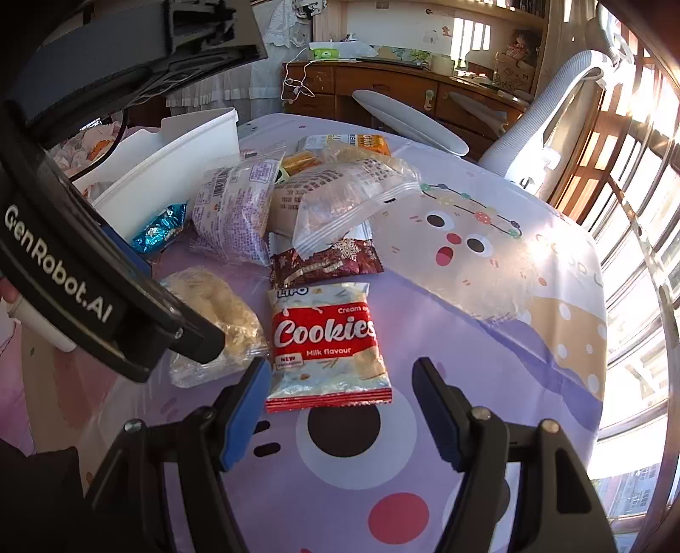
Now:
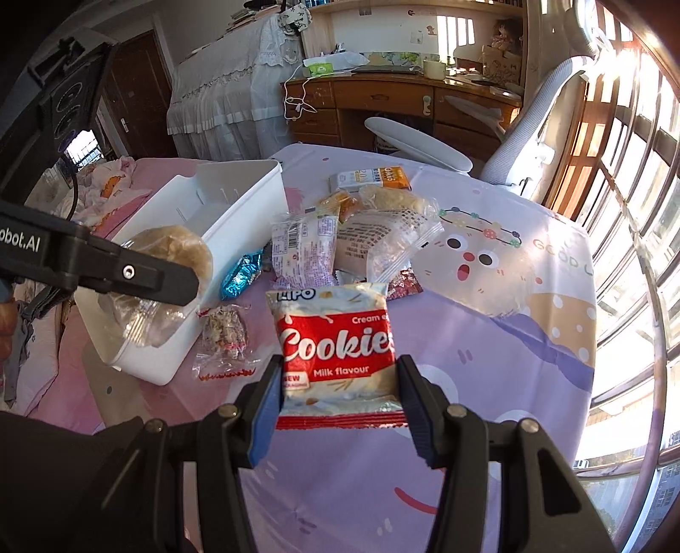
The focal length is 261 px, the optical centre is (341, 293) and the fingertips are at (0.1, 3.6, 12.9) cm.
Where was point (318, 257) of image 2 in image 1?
[243, 208]
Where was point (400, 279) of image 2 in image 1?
[352, 250]
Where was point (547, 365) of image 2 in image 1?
[549, 395]
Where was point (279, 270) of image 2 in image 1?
[198, 223]
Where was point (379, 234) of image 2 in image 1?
[325, 179]
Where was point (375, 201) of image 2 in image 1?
[338, 157]
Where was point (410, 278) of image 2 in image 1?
[367, 252]
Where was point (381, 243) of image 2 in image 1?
[325, 190]
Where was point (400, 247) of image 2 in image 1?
[353, 200]
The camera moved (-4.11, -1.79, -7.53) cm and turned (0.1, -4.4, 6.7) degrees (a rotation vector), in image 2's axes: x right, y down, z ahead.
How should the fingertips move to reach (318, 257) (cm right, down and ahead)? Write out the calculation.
In image 1: (243, 208)
Lens distortion: too large to triangulate
Estimated depth: about 25.0 cm
Right of the camera = (x - centre x) * depth / focal length = (318 - 341) * 25.0 / 261 = -2.2 cm
Down from the camera = (y - centre y) * depth / focal length = (257 - 293) * 25.0 / 261 = -3.4 cm
Offset = (right, down, depth) - fingertips = (-2.2, -3.4, 25.0) - (0.1, 3.6, 12.9) = (-2.3, -7.0, 12.1) cm
Would the fingertips close on that exact spot? no
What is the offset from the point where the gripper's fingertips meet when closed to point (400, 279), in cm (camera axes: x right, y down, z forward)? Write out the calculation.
In image 1: (352, 250)
Lens distortion: small
Corrected for the turn = (352, 250) rotated by (-0.1, 4.4, -6.7) degrees = (367, 248)
Disparity in x = 367 - 400 = -33 px
Pixels from centre = 367 - 341 = 26 px
Depth = (focal length * move right - pixels from centre * move ahead) / disparity = (261 * (-4.11) - 26 * (-7.53)) / (-33) = (-1072.71 - (-195.78)) / (-33) = -876.93 / (-33) = 26.6 cm
Right of the camera = (x - centre x) * depth / focal length = (400 - 341) * 26.6 / 261 = 6.0 cm
Down from the camera = (y - centre y) * depth / focal length = (279 - 293) * 26.6 / 261 = -1.4 cm
Offset = (right, down, depth) - fingertips = (6.0, -1.4, 26.6) - (0.1, 3.6, 12.9) = (5.9, -5.0, 13.7) cm
Would the fingertips close on that exact spot? no
